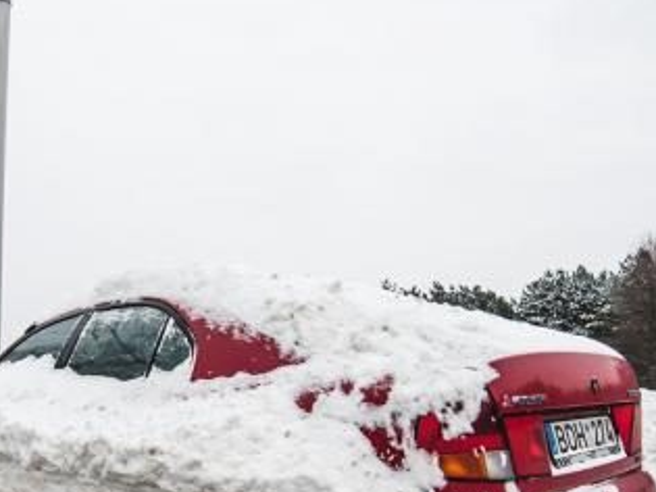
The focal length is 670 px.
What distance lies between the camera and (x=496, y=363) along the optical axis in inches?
91.9

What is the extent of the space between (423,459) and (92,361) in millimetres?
1835

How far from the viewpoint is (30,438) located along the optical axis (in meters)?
2.83

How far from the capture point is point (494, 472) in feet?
7.17

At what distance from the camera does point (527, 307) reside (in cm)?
5076

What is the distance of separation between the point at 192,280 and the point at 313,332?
2.35ft

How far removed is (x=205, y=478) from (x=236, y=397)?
39cm

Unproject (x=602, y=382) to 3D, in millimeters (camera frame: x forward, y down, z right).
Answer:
(2856, 558, 1021)

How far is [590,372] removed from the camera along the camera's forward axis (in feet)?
9.13

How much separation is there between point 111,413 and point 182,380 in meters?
0.38

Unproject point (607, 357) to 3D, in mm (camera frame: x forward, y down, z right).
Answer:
(3096, 498, 1115)

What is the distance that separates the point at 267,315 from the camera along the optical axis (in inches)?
109

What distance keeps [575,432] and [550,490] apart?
13.3 inches

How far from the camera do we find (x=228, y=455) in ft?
7.55

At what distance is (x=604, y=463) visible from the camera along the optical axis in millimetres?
2706

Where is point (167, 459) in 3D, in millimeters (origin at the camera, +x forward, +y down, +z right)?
(2378, 808, -605)

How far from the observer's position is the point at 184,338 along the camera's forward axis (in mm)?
2882

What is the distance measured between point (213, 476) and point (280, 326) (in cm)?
70
